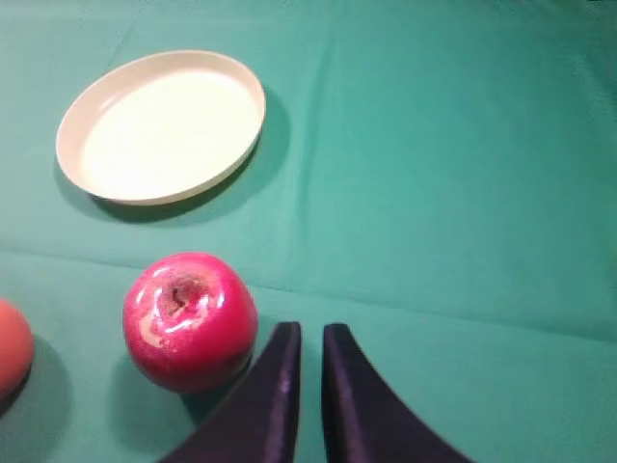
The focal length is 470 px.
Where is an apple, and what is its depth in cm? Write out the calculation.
Pixel: (190, 320)
Edge pixels: (168, 256), (212, 387)
Span in the image = √((212 − 168)² + (387 − 256)²) = 138 px
Physical span ≈ 7.9 cm
Depth = focal length × physical span ÷ span in the image = 470 × 7.9 ÷ 138 = 26.9 cm
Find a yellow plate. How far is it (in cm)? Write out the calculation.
Pixel: (160, 125)
Edge pixels: (56, 157), (265, 100)
Span in the image = √((265 − 56)² + (157 − 100)²) = 217 px
Physical span ≈ 18.5 cm
Depth = focal length × physical span ÷ span in the image = 470 × 18.5 ÷ 217 = 40.1 cm
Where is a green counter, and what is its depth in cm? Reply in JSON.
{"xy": [463, 193], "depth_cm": 36.5}
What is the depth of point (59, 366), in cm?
32.3
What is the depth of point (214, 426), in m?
0.074
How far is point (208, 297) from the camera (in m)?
0.261
